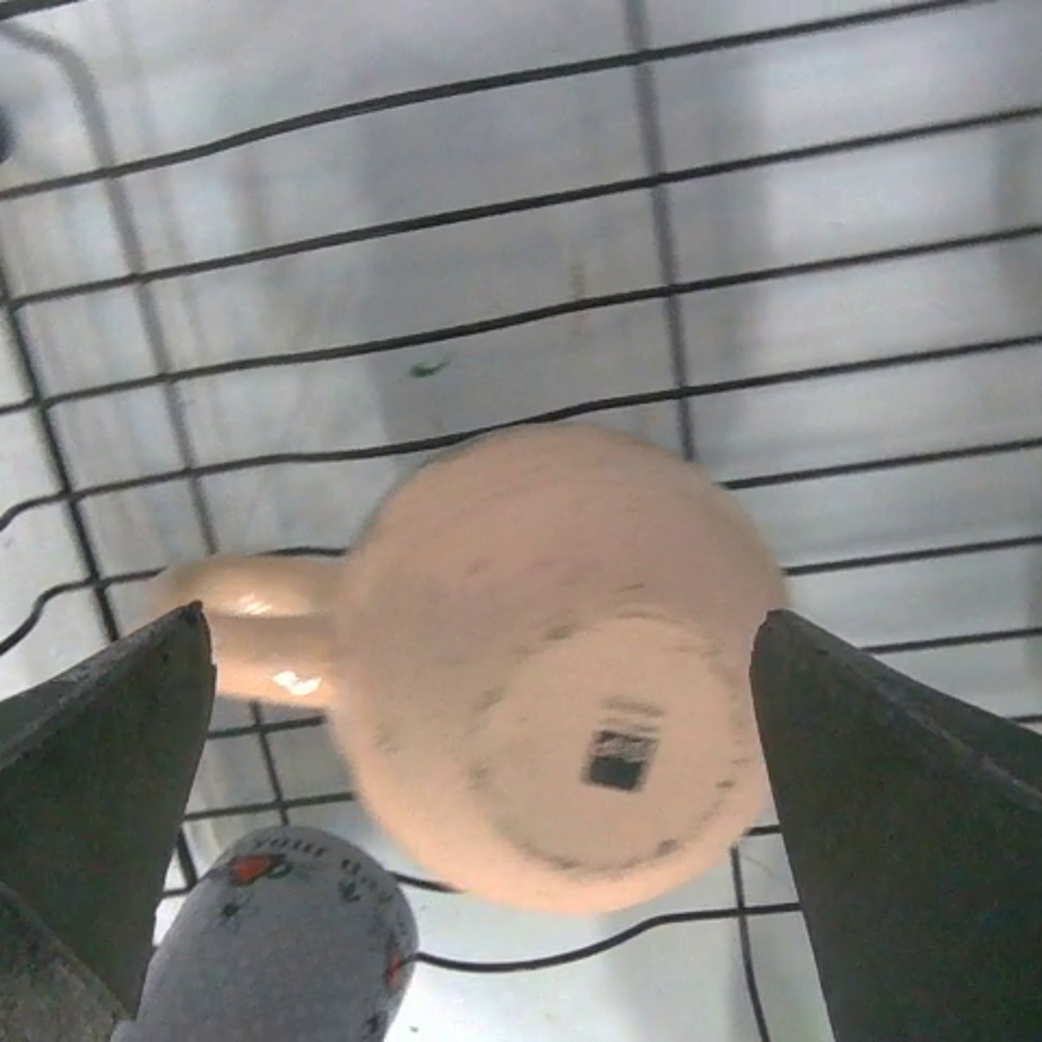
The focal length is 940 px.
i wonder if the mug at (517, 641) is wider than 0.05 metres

Yes.

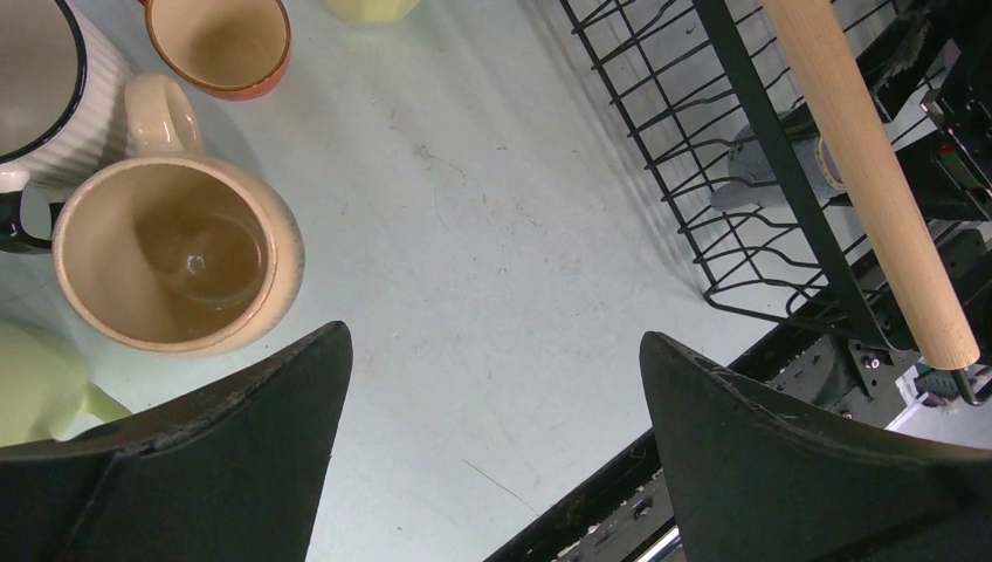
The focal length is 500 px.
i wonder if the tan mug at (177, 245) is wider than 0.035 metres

Yes.

